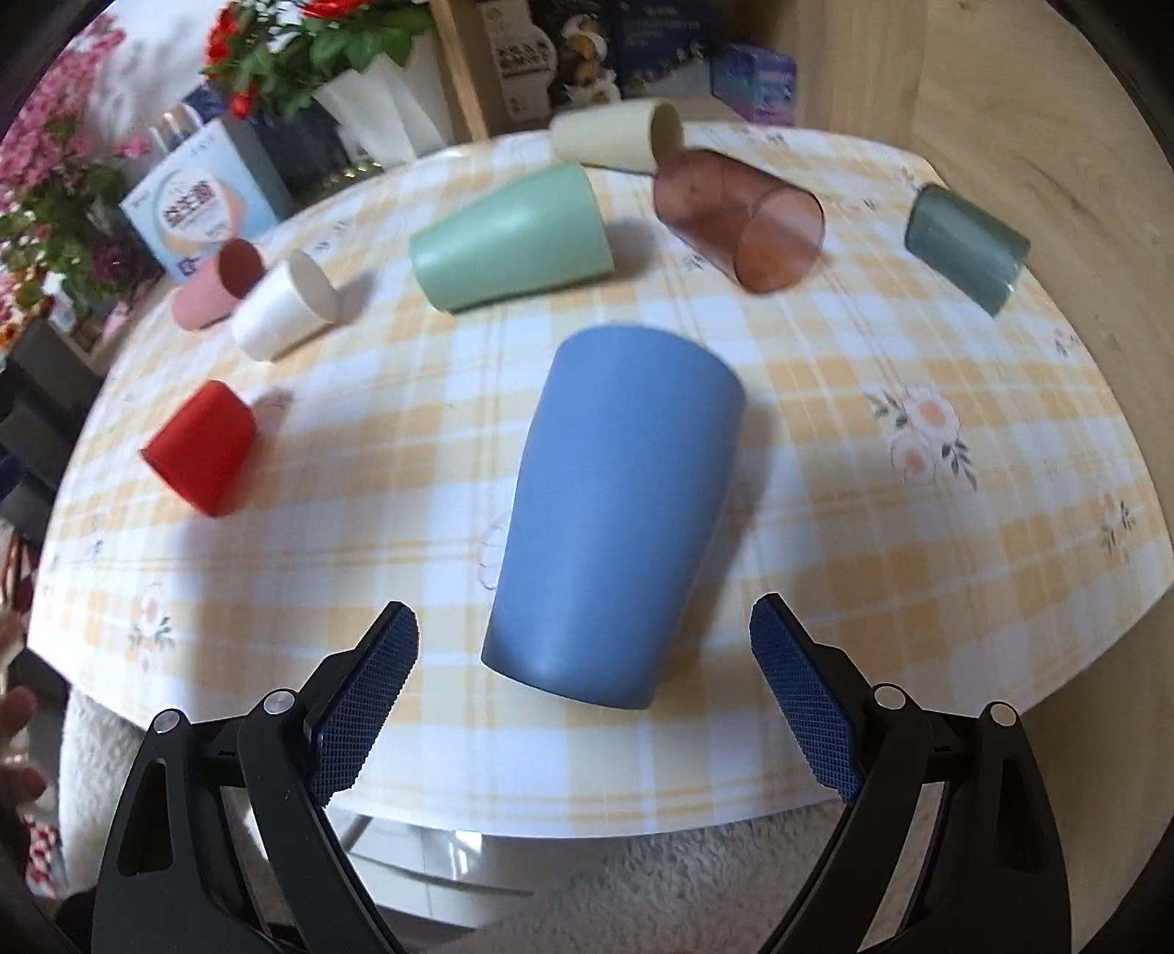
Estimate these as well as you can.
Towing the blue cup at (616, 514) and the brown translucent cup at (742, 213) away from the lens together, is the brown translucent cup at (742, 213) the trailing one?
No.

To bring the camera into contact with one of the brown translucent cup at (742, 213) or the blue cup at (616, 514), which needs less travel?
The blue cup.

